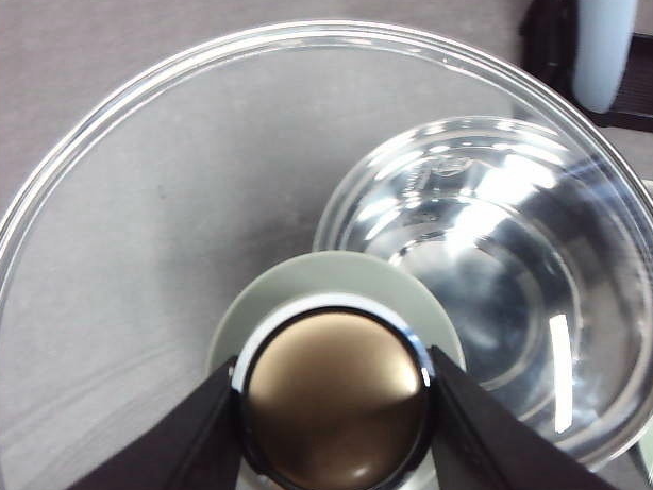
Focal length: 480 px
Hey, which is nearer the camera, the lid near (138, 206) or pixel (235, 435)?

pixel (235, 435)

Not the pixel distance, the real one: how far is the lid near (138, 206) from pixel (216, 335)? In cm, please.

38.9 centimetres

Does pixel (135, 385) appear closer to the camera than pixel (252, 378) in this picture? Reply YES or NO.

NO

